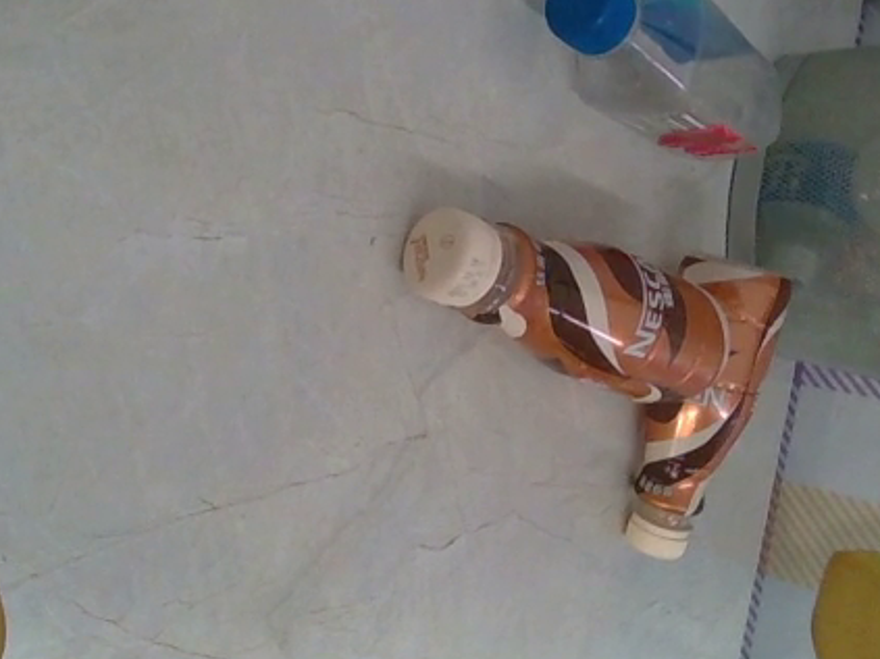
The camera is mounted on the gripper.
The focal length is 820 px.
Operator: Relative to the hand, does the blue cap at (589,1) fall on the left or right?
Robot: Right.
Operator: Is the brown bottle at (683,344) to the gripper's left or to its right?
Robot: Right.
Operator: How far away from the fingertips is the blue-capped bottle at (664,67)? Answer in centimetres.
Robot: 28.2cm.
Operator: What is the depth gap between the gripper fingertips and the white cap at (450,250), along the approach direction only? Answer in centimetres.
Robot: 18.1cm.
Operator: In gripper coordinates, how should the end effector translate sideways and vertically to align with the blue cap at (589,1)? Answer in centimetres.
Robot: Right 7.0cm / up 3.6cm.
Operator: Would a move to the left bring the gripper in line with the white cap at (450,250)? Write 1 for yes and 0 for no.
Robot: 0
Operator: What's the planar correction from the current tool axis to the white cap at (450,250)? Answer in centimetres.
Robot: Right 1.6cm / down 3.5cm.
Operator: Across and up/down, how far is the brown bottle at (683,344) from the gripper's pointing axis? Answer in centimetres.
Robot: Right 11.5cm / down 9.3cm.
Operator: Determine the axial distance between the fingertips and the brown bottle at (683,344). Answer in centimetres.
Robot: 22.1cm.
